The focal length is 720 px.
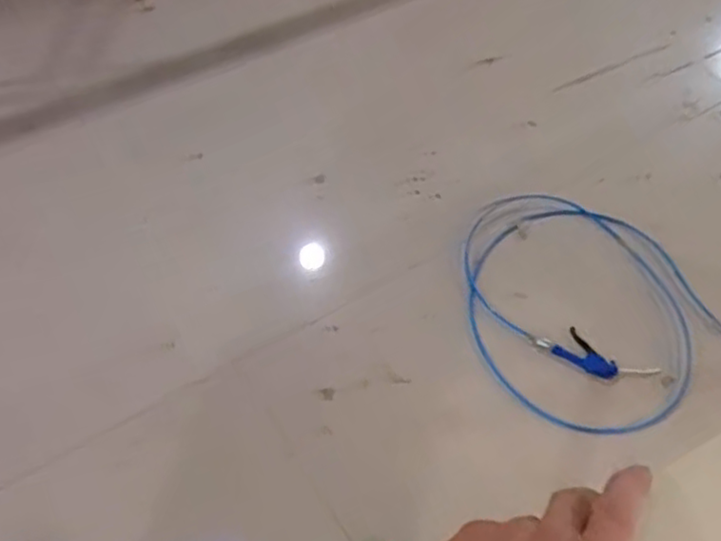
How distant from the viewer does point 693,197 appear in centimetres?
186.7

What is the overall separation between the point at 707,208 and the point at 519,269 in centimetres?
58.9

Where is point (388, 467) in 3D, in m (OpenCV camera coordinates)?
(0.056, 0.391, 1.420)

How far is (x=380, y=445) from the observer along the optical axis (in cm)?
142.7

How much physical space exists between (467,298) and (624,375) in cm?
36.9

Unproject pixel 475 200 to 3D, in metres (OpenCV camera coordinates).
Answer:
(0.280, -0.172, 1.753)

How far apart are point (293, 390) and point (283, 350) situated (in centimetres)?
9.6

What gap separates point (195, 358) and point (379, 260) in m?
0.480

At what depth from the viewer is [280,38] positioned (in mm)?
2105

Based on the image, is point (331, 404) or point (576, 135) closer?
point (331, 404)

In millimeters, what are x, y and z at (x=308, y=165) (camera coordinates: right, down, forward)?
(-129, -260, 1777)

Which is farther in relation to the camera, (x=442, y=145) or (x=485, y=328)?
(x=442, y=145)

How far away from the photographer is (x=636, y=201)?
186.4 cm

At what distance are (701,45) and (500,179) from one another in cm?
90.2

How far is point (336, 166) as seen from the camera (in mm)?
1793

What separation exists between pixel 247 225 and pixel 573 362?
84.2 cm

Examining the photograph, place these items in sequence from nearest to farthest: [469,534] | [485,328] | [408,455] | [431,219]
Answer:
[469,534] → [408,455] → [485,328] → [431,219]

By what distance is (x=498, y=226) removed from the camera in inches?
67.79

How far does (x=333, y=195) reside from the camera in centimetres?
175.7

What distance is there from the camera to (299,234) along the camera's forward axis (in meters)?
1.702

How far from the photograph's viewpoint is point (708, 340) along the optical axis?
1.534 metres

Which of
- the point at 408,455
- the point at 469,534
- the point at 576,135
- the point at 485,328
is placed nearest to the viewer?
the point at 469,534

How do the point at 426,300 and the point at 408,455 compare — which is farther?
the point at 426,300
